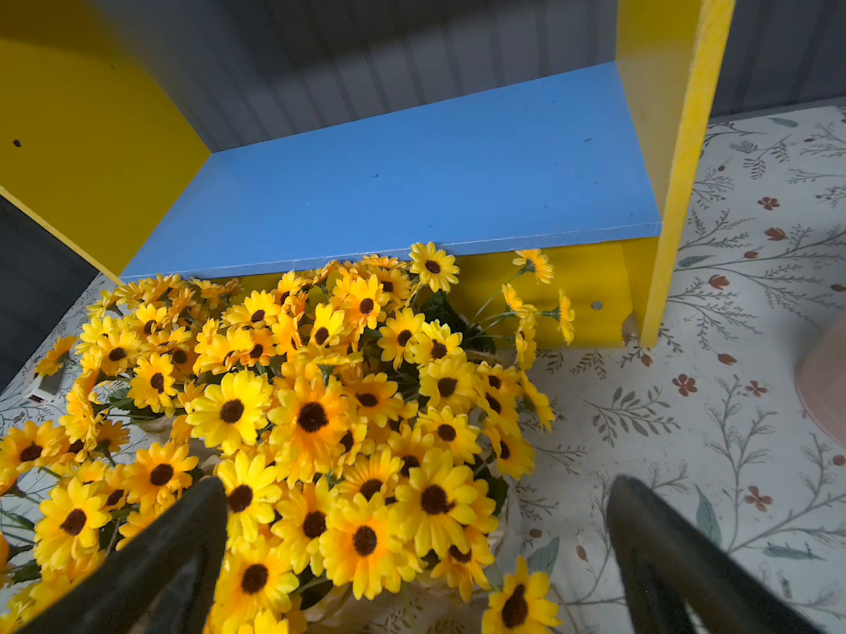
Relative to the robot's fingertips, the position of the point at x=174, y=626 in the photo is lower.
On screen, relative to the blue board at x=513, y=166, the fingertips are lower.
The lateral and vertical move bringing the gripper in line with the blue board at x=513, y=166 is 6.9 cm to the right and 2.1 cm up.
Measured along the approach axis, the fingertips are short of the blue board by 26.1 cm.
